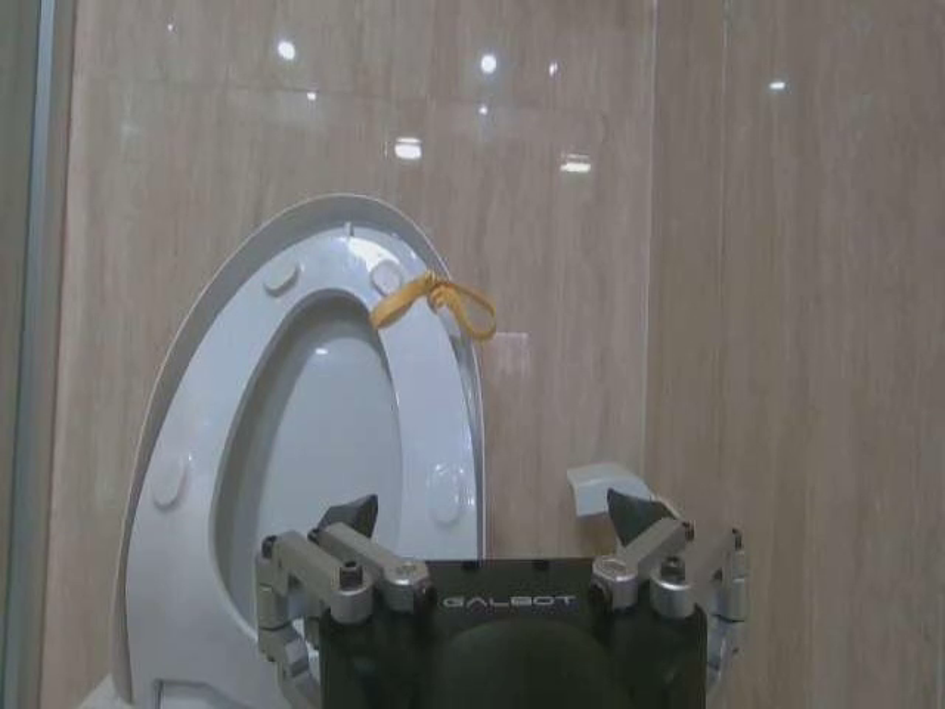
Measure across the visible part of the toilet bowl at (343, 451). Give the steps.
True span ≈ 37.6 cm
Edges: (138, 451), (482, 451)
Apparent span = 482 - 138 = 344 px
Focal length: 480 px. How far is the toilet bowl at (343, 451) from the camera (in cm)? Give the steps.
Depth = focal length * true span / apparent span = 480 * 37.6 / 344 = 52.5 cm
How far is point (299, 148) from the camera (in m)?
0.731
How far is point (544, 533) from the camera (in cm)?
65.2
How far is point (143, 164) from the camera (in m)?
0.738
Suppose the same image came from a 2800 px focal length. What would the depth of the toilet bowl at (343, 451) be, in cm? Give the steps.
Depth = focal length * true span / apparent span = 2800 * 37.6 / 344 = 306.0 cm
